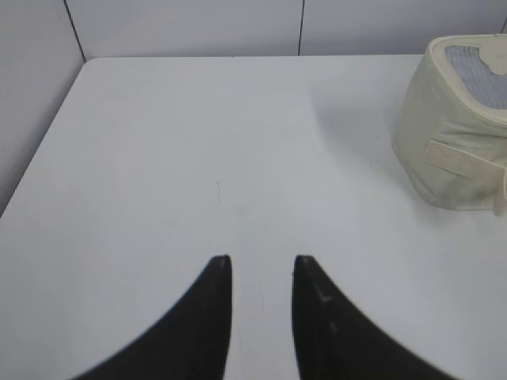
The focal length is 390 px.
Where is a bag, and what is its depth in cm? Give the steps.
Position in the image: (444, 138)
Endpoints: (449, 36), (449, 209)
Size in pixels = 209 - 36 = 173 px
Actual size: about 20.1 cm
Depth = focal length * actual size / size in pixels = 390 * 20.1 / 173 = 45.3 cm
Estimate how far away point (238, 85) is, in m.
0.69
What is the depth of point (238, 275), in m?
0.42
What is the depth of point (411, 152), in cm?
50.7
